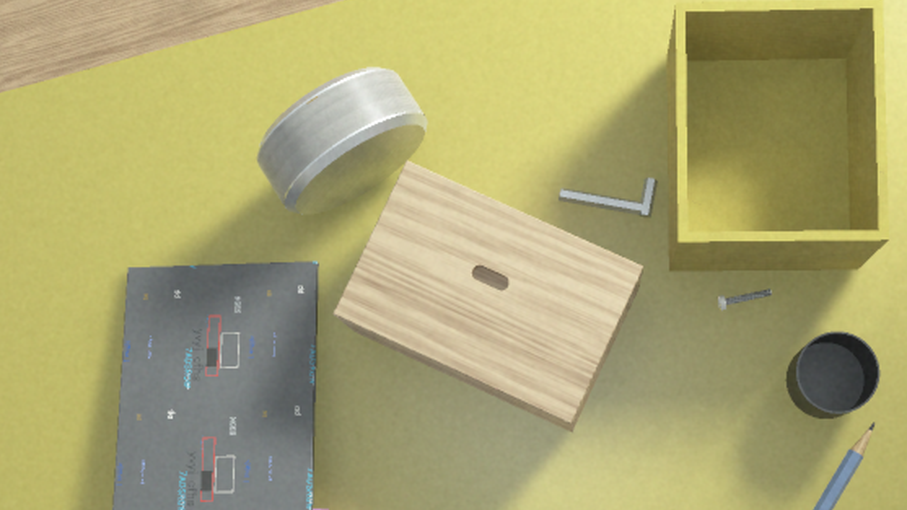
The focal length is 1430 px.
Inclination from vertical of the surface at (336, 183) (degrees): 0
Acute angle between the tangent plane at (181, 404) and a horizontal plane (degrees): 10
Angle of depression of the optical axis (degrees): 78
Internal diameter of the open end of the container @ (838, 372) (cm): 3.9
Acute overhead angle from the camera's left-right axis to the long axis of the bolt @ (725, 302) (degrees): 12
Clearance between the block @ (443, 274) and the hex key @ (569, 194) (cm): 2.5
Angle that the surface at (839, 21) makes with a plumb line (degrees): 0
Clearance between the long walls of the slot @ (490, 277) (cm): 0.8
